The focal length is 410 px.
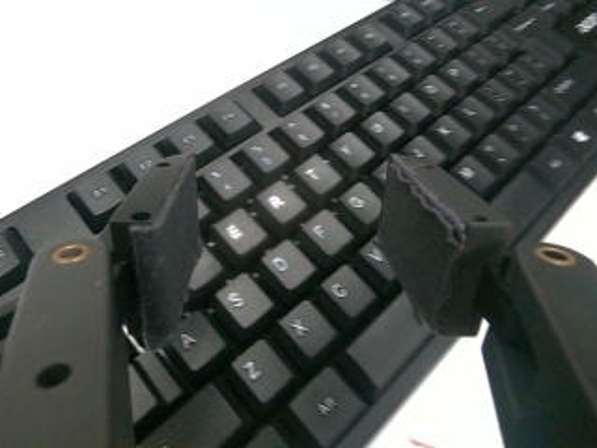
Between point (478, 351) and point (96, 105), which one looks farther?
point (96, 105)

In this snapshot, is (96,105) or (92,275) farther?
(96,105)

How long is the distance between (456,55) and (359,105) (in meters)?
0.068

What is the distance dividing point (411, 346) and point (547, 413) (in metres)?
0.071

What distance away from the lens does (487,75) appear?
0.200 m

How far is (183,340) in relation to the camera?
11.6 centimetres

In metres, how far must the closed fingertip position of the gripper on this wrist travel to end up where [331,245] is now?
0.037

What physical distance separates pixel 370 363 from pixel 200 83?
0.481 feet

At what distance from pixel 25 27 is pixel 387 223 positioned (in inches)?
8.02

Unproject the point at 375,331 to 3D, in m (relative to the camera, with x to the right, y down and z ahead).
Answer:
(0.024, 0.034, 0.130)

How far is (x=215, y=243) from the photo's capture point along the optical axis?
0.442 ft

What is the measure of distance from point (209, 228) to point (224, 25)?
136mm

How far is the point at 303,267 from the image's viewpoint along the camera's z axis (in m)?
0.134

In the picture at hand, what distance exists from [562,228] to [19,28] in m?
0.273

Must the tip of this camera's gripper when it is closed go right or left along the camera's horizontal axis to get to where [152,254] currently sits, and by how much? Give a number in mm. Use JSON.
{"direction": "left", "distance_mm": 24}

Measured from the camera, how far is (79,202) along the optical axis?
0.131 metres

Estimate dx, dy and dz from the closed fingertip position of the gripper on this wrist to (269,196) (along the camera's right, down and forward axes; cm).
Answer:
(-0.6, -0.5, 3.6)

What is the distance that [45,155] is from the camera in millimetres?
158

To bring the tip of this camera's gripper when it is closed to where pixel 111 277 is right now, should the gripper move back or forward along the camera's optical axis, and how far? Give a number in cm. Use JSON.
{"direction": "back", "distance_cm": 3.9}

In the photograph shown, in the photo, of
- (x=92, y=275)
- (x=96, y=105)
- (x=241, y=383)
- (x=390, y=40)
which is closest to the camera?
(x=92, y=275)

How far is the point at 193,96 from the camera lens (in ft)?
0.615

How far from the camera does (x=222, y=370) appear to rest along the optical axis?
11.8 cm

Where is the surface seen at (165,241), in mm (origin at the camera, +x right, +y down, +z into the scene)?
(-27, 4, 80)

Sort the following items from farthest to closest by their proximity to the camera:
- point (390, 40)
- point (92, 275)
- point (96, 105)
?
point (390, 40) > point (96, 105) > point (92, 275)

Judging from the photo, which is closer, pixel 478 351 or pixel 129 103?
pixel 478 351

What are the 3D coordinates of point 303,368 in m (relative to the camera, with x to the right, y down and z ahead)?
(0.001, 0.043, 0.122)

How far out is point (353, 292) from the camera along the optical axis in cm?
13.4
